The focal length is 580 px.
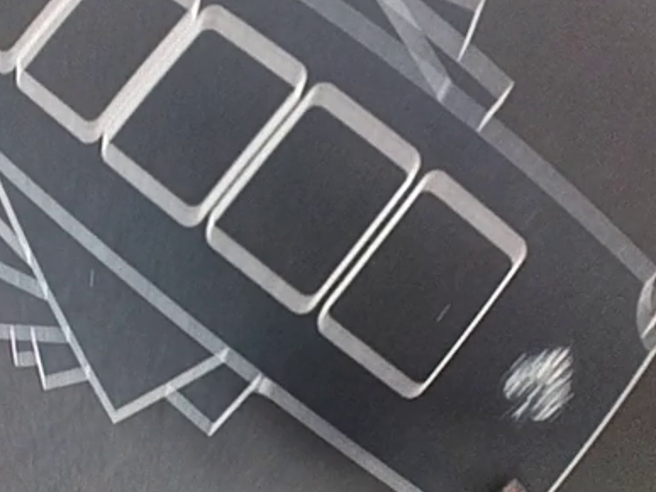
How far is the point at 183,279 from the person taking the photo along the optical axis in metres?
0.142

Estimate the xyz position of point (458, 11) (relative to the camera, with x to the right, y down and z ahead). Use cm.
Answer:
(3.6, -6.3, 14.8)

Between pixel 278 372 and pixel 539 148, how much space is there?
89 mm

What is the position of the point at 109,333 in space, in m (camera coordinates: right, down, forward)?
(-0.055, 0.022, 0.140)

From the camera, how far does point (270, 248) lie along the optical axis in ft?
0.470

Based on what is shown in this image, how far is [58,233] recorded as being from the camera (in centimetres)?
14.0

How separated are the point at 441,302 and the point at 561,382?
4.1 centimetres

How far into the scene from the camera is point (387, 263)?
0.145 m

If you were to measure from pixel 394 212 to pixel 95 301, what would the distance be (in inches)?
3.10

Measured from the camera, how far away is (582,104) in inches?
5.86

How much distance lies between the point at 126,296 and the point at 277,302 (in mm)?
38

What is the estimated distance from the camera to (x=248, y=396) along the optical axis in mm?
142

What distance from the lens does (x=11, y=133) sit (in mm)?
140

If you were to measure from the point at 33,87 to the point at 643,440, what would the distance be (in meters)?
0.199

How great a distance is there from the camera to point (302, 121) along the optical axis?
14.5 centimetres

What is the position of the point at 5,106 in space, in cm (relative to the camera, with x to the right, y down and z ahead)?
(-8.8, -3.9, 14.0)

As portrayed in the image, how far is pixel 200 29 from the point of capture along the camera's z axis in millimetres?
144
